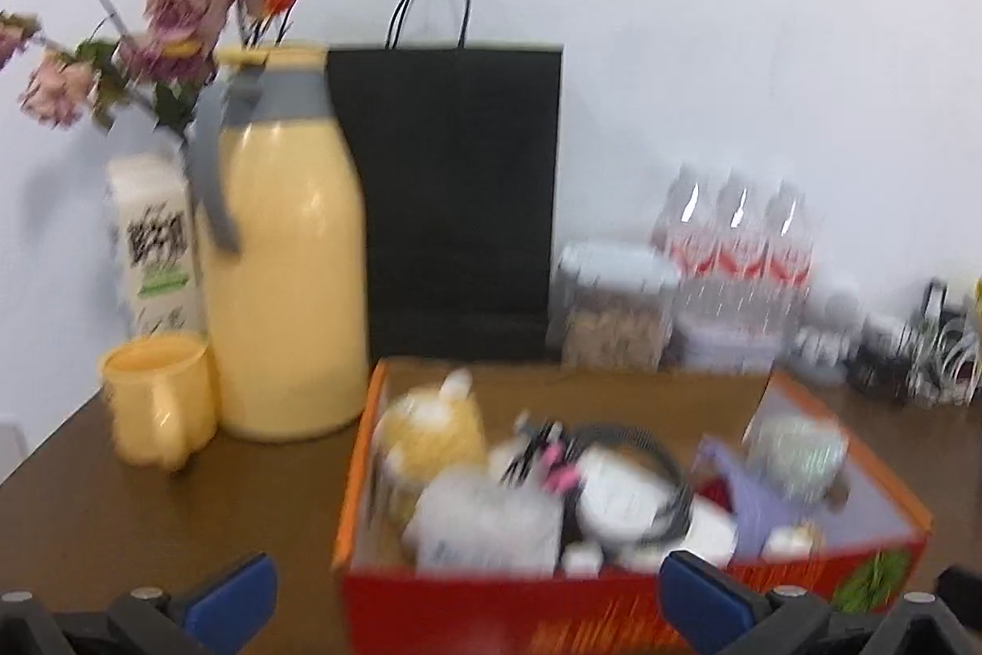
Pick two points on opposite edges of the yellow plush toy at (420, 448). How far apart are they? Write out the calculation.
Actual size: about 6.4 cm
Endpoints: (382, 477), (477, 406)
Size in the image = sqrt((477 - 382)^2 + (477 - 406)^2) = 119 px
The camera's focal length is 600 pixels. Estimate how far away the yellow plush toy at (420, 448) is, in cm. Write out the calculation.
Distance from the camera = focal length * actual size / size in the image = 600 * 6.4 / 119 = 32.3 cm
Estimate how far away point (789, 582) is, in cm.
26.5
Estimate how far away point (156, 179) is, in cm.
48.5
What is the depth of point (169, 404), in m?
0.40
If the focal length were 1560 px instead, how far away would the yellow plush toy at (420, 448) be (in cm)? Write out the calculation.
Distance from the camera = focal length * actual size / size in the image = 1560 * 6.4 / 119 = 83.9 cm
